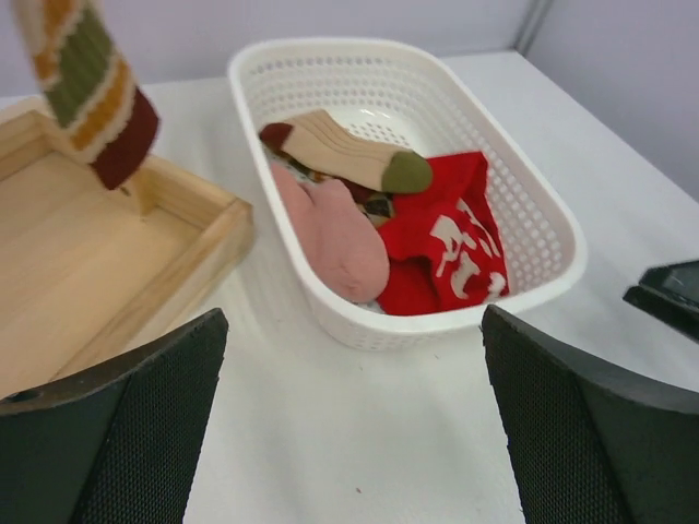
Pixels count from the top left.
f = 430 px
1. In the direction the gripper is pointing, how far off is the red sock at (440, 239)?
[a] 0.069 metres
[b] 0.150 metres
[b] 0.150 metres
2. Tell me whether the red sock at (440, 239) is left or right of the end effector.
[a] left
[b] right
[b] right
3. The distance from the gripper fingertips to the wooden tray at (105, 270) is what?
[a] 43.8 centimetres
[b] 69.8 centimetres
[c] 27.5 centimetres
[c] 27.5 centimetres
